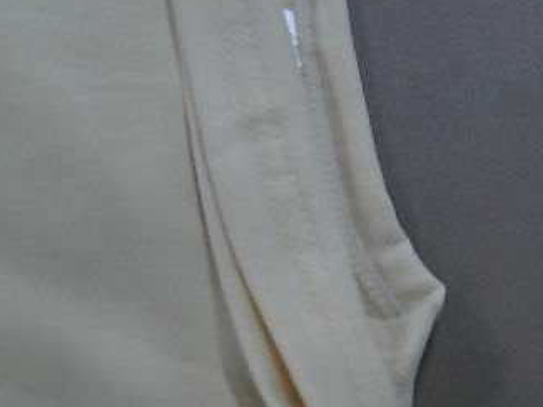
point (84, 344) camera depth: 7.3 inches
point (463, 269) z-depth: 7.6 inches
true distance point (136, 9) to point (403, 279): 4.2 inches
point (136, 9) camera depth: 8.9 inches
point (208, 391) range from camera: 7.1 inches
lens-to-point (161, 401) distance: 7.1 inches
